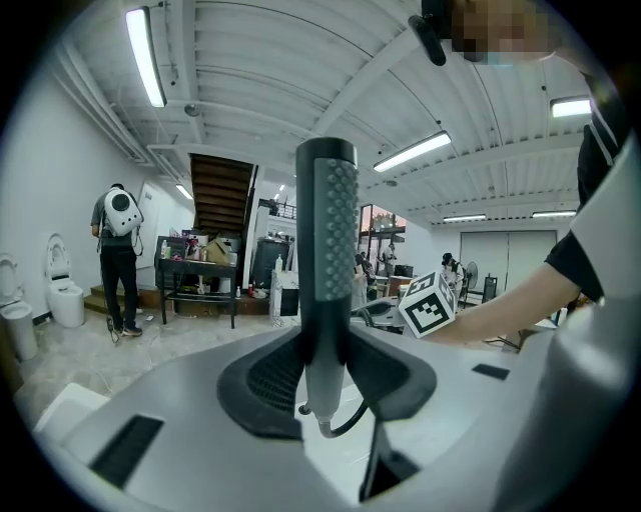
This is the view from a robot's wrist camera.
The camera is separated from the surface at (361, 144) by 1907 mm.
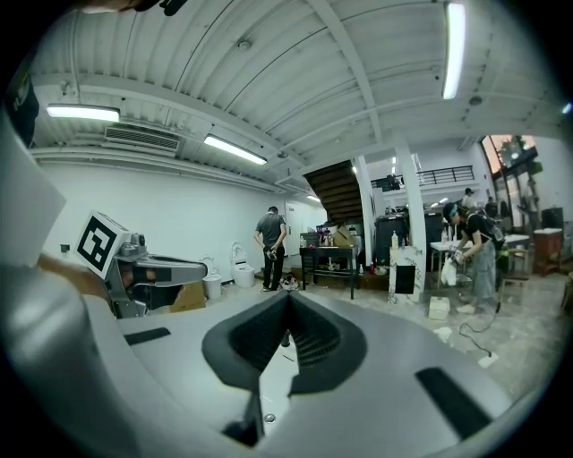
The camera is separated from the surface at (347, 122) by 1724 mm.
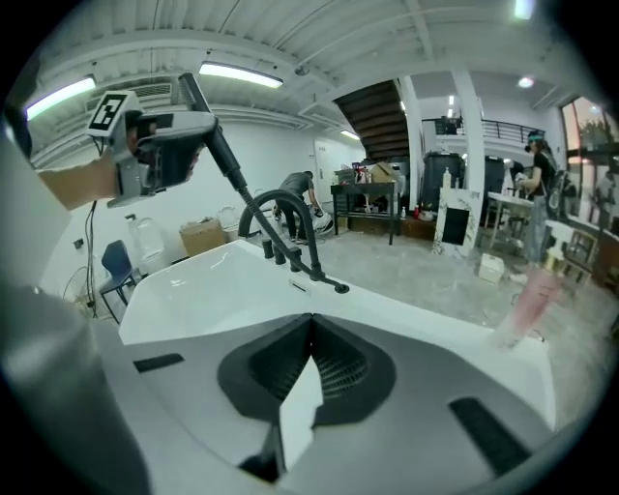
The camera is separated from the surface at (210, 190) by 2200 mm.
